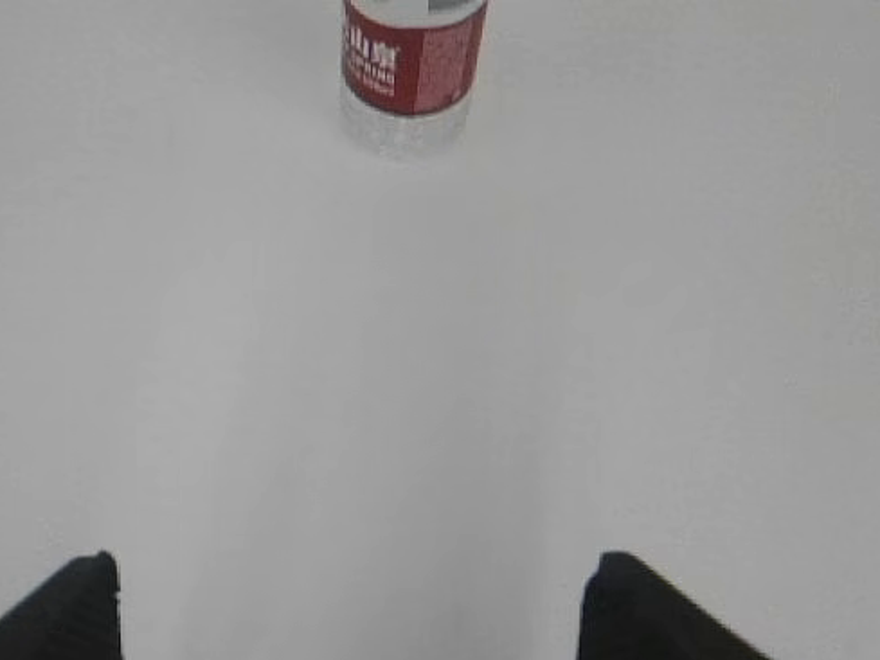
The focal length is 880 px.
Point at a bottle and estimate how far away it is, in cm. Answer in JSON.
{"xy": [409, 49], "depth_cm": 36.1}
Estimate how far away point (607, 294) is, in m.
0.401
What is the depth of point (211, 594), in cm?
34.4
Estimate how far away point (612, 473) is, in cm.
36.6
